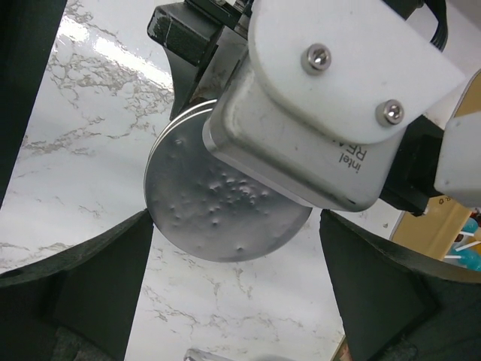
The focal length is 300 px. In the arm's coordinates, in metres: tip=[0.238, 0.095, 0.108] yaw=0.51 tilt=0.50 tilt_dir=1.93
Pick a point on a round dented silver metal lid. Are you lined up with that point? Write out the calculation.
Round dented silver metal lid: at (221, 216)
Where the gripper would land: (235, 222)
Error right in the image ~ -0.006 m
Error up in the image ~ 0.005 m
Image right, in the arm's axes = (cos(yaw), sin(yaw)) = (cos(0.51), sin(0.51)) = (0.873, 0.488)
Image up, in the arm's axes = (-sin(yaw), cos(yaw)) = (-0.488, 0.873)
Move = error right * image right + error up * image up = -0.006 * (0.873, 0.488) + 0.005 * (-0.488, 0.873) = (-0.008, 0.001) m
New position = tip + move = (0.238, 0.095) + (-0.008, 0.001) = (0.230, 0.096) m
Distance to move = sqrt((-0.008)**2 + 0.001**2) = 0.008 m
Lined up (within 0.02 m)? 0.008 < 0.02, so yes
